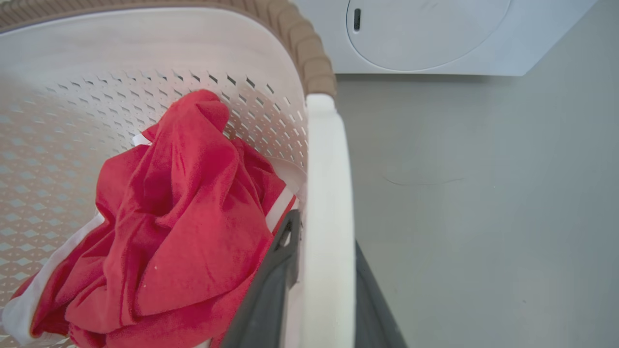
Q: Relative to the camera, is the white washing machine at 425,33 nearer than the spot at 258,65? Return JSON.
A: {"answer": false}
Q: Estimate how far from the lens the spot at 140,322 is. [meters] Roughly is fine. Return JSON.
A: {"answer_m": 0.11}
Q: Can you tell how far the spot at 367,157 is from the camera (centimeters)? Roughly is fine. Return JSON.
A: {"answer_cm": 20}
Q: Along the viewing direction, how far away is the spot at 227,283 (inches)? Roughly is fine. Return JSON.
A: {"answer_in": 4}
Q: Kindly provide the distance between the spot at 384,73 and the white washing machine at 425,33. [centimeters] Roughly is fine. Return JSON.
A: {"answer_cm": 6}
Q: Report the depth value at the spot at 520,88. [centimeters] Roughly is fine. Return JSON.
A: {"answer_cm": 19}
